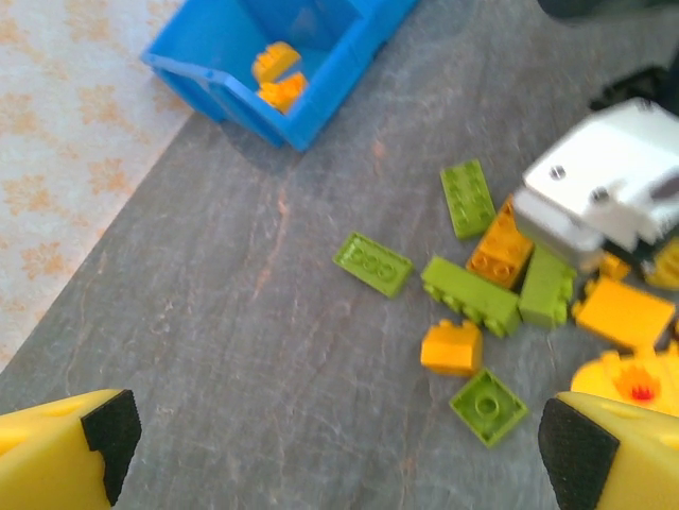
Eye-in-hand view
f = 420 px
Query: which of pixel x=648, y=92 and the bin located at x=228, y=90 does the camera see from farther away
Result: the bin located at x=228, y=90
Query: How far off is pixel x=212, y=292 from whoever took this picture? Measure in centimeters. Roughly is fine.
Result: roughly 43 centimeters
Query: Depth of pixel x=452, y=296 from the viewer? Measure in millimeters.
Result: roughly 274 millimeters
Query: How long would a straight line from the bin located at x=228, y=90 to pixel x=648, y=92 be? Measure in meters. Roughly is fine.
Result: roughly 0.32 meters
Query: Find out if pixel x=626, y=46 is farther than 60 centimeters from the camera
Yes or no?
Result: no
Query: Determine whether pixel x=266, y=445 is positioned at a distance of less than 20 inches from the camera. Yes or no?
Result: yes
